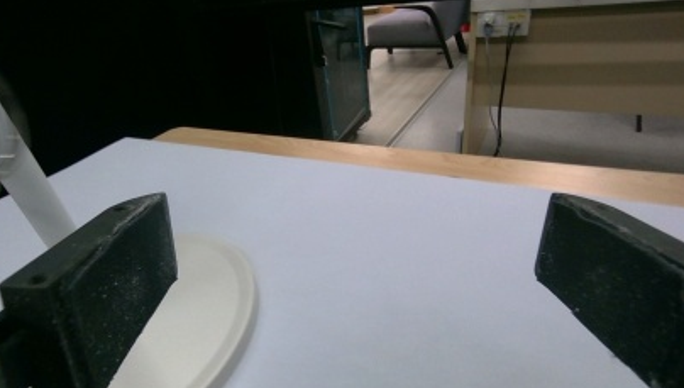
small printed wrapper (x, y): Not visible.
